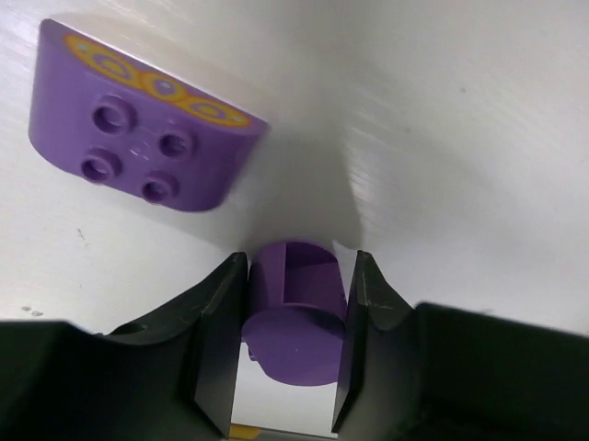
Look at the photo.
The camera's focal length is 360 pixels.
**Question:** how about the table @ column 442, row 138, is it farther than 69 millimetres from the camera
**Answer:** yes

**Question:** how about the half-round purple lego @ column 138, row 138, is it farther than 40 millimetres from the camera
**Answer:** yes

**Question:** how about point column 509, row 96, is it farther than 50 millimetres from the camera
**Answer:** yes

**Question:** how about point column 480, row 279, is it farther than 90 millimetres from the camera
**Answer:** yes

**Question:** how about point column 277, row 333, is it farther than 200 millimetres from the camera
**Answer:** no

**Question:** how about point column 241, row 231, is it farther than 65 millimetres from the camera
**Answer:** yes

